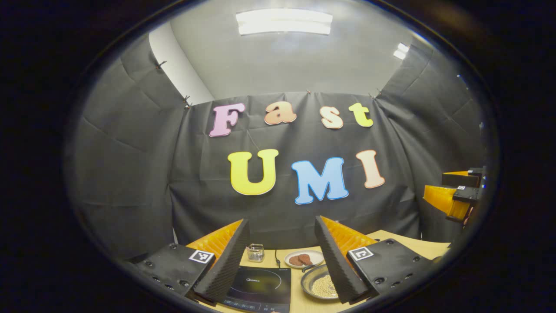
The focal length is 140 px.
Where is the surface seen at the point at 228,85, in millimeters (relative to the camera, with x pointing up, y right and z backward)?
(1812, -1083, -2534)

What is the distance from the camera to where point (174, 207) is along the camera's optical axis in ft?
2.563

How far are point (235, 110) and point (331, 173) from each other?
1.046m

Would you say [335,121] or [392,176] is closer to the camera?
[392,176]

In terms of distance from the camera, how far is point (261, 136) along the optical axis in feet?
3.464

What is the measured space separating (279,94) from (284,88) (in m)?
1.617

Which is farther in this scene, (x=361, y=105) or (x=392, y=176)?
(x=361, y=105)

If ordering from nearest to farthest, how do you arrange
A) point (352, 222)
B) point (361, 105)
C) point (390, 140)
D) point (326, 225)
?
point (326, 225) < point (352, 222) < point (390, 140) < point (361, 105)

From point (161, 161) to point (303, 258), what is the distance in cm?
121.8

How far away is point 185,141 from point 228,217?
0.819 meters

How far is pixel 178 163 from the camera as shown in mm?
929

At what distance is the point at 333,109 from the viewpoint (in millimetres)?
1165

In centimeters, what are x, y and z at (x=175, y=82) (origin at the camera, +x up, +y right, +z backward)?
(130.8, -155.2, -136.9)

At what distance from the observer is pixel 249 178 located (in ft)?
3.002

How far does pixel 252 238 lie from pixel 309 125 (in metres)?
1.067

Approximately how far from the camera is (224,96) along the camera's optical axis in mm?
2813

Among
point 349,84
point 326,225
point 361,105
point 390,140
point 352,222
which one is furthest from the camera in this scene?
point 349,84

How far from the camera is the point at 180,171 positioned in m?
0.902

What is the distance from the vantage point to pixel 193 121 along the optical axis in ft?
3.798

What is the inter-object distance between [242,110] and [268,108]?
0.241m

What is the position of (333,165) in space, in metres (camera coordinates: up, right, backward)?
(-0.060, 0.397, -0.927)

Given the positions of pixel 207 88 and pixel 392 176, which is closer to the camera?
pixel 392 176

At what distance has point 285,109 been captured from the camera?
1185 millimetres
